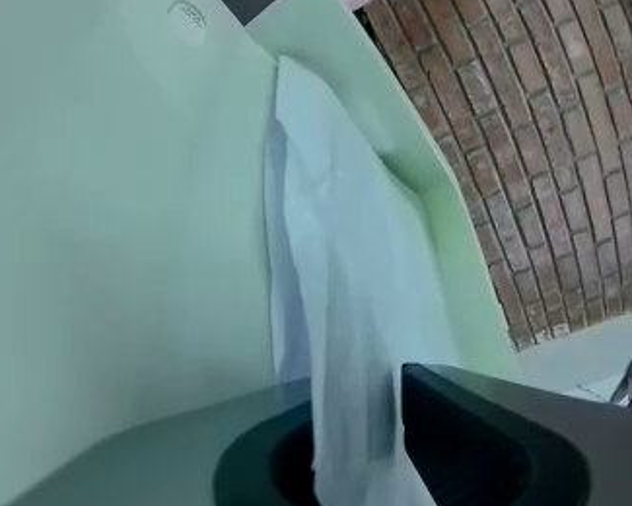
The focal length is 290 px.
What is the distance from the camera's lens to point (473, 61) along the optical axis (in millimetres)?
469

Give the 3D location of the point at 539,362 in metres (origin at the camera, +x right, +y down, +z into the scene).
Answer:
(0.685, 0.372, 0.737)

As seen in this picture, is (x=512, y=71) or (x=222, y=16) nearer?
(x=222, y=16)

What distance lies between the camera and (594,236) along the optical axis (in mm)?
532

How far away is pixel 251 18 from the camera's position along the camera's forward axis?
162 mm

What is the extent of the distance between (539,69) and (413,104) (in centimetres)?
28.6

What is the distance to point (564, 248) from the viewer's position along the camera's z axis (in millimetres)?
579

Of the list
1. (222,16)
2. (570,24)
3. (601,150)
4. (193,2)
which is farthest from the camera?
(601,150)

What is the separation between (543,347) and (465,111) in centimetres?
77.6

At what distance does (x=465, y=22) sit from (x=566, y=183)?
0.432m

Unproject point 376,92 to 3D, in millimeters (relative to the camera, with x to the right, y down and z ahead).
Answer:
(37, -107, 175)

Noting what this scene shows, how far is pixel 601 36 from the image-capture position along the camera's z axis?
322 millimetres

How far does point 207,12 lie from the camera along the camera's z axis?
121 mm

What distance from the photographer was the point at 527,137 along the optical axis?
497 millimetres

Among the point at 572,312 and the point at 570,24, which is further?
the point at 572,312

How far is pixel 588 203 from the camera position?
1.651 feet

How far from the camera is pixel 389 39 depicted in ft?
1.682

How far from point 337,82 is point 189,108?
0.097m

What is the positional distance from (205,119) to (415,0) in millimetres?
608

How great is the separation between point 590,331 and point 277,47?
1.069 m

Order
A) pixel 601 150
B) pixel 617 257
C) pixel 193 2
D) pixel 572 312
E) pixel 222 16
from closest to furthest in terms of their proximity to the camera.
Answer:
pixel 193 2 < pixel 222 16 < pixel 601 150 < pixel 617 257 < pixel 572 312

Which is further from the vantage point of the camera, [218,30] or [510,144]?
[510,144]

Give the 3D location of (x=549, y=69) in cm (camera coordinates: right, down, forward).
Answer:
(46.2, -38.1, 41.0)
